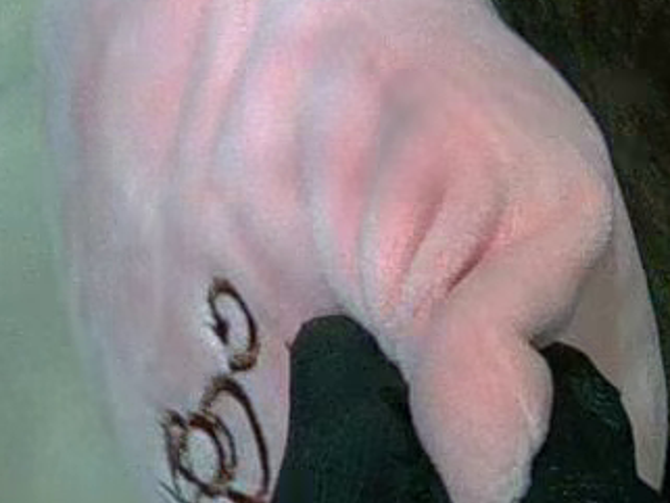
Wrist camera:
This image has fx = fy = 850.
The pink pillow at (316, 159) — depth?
Its depth is about 99mm.

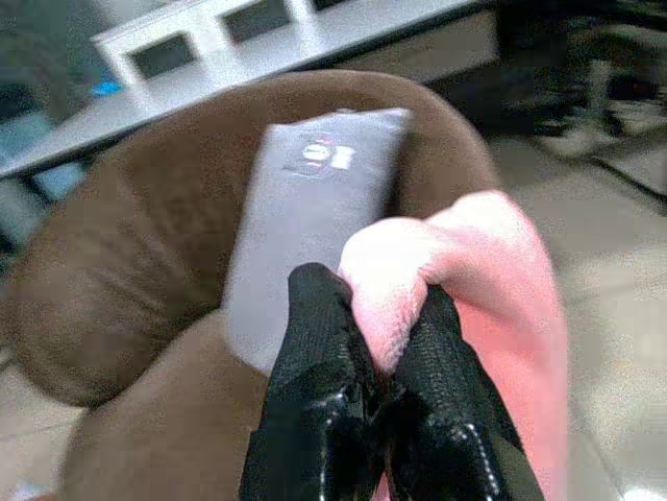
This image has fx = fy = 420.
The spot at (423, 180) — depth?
Its depth is about 557mm.

